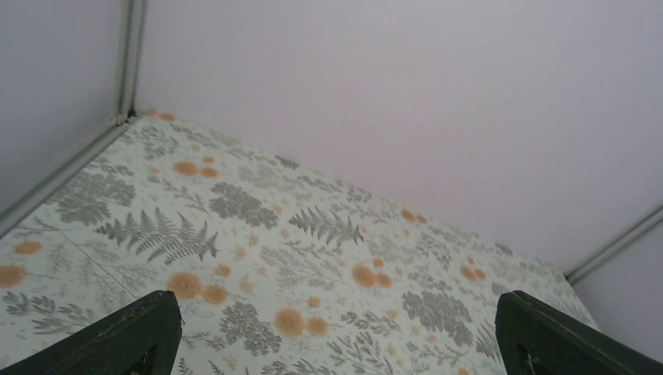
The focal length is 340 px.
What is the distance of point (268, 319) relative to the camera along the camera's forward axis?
17.61 inches

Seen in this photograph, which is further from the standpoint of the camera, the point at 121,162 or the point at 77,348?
the point at 121,162

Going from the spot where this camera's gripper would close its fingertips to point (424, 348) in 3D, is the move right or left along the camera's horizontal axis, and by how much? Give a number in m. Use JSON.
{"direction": "right", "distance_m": 0.141}

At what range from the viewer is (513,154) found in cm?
73.6

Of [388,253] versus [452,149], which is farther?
[452,149]

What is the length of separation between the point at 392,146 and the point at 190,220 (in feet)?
1.420

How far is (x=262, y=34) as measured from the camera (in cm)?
60.6

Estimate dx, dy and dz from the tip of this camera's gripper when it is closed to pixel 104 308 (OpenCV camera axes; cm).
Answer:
(-25.5, 10.1, 27.6)

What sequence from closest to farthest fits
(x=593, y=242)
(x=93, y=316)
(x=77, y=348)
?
(x=77, y=348), (x=93, y=316), (x=593, y=242)

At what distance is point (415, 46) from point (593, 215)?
63.5 centimetres

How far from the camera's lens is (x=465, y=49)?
0.610 metres

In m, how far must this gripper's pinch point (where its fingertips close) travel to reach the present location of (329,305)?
0.439

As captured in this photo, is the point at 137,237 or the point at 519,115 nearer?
the point at 137,237

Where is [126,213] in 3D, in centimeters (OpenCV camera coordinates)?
(-29.2, 3.8, 47.5)

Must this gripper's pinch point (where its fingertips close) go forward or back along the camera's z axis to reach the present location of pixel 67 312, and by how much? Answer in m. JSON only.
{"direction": "forward", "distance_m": 0.259}

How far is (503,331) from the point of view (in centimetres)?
9.1

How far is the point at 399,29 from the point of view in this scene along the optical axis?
593mm

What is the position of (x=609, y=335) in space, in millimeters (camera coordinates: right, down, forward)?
(670, 361, 812)

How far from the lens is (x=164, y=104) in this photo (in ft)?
2.265

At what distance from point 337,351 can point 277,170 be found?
38.4cm

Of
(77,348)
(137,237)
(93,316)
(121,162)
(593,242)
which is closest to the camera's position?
(77,348)

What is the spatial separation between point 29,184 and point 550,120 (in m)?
0.894

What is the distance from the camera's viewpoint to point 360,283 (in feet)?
1.873

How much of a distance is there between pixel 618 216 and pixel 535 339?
1002 millimetres

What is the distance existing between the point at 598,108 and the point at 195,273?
79.0cm

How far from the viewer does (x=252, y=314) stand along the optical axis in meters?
0.442

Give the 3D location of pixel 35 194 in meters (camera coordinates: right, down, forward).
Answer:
(-0.394, 0.010, 0.443)
